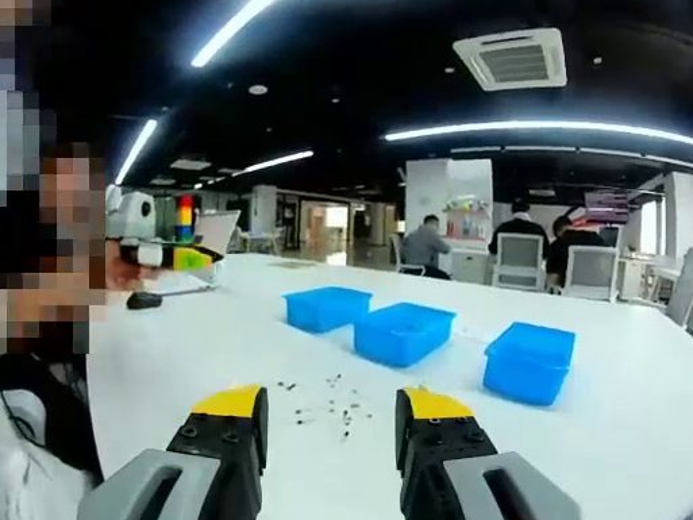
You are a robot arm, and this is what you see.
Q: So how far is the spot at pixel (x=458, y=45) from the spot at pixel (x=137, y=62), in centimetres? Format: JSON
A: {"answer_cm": 314.2}
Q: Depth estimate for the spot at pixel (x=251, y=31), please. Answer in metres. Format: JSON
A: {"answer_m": 1.834}
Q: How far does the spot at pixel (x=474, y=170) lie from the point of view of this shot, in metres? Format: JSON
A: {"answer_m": 3.877}
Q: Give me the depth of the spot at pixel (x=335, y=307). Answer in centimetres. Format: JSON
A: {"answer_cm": 56.1}
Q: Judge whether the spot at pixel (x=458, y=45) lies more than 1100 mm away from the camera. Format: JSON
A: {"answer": true}
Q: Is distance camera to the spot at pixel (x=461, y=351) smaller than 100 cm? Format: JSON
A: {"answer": true}
